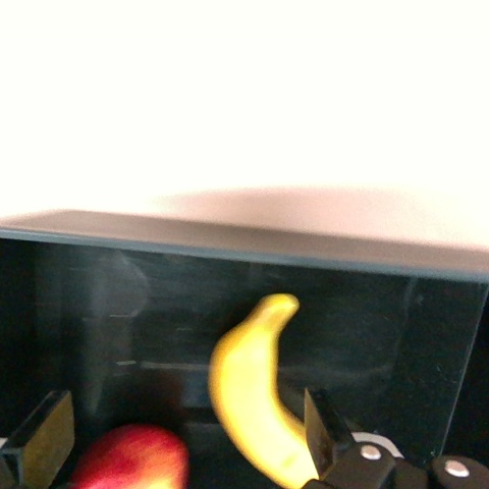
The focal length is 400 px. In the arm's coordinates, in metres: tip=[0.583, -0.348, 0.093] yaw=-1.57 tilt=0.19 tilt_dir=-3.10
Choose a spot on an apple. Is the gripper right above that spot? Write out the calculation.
Apple: pixel (131, 458)
Where the gripper would land: (199, 300)
Offset right in the image ≈ -0.045 m
Offset up in the image ≈ -0.095 m
Image right, in the arm's axes = (cos(yaw), sin(yaw)) = (cos(-1.57), sin(-1.57)) = (0.001, -1.000)
Image up, in the arm's axes = (-sin(yaw), cos(yaw)) = (1.000, 0.001)
Move = offset right × image right + offset up × image up = -0.045 × (0.001, -1.000) + (-0.095) × (1.000, 0.001) = (-0.095, 0.045) m
New position = tip + move = (0.583, -0.348) + (-0.095, 0.045) = (0.488, -0.303) m
Distance to move = √((-0.095)² + 0.045²) = 0.105 m
Lined up (within 0.02 m)? 0.105 ≥ 0.02, so no
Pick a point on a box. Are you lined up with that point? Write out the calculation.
Box: pixel (193, 275)
Where the gripper would land: (199, 300)
Offset right in the image ≈ -0.003 m
Offset up in the image ≈ 0.017 m
Image right, in the arm's axes = (cos(yaw), sin(yaw)) = (cos(-1.57), sin(-1.57)) = (0.001, -1.000)
Image up, in the arm's axes = (-sin(yaw), cos(yaw)) = (1.000, 0.001)
Move = offset right × image right + offset up × image up = -0.003 × (0.001, -1.000) + 0.017 × (1.000, 0.001) = (0.017, 0.003) m
New position = tip + move = (0.583, -0.348) + (0.017, 0.003) = (0.600, -0.345) m
Distance to move = √(0.017² + 0.003²) = 0.017 m
Lined up (within 0.02 m)? 0.017 < 0.02, so yes
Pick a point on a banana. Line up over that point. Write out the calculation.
Banana: pixel (254, 397)
Where the gripper would land: (199, 300)
Offset right in the image ≈ 0.035 m
Offset up in the image ≈ -0.060 m
Image right, in the arm's axes = (cos(yaw), sin(yaw)) = (cos(-1.57), sin(-1.57)) = (0.001, -1.000)
Image up, in the arm's axes = (-sin(yaw), cos(yaw)) = (1.000, 0.001)
Move = offset right × image right + offset up × image up = 0.035 × (0.001, -1.000) + (-0.060) × (1.000, 0.001) = (-0.060, -0.035) m
New position = tip + move = (0.583, -0.348) + (-0.060, -0.035) = (0.523, -0.383) m
Distance to move = √((-0.060)² + (-0.035)²) = 0.069 m
Lined up already (within 0.02 m)? 0.069 ≥ 0.02, so no
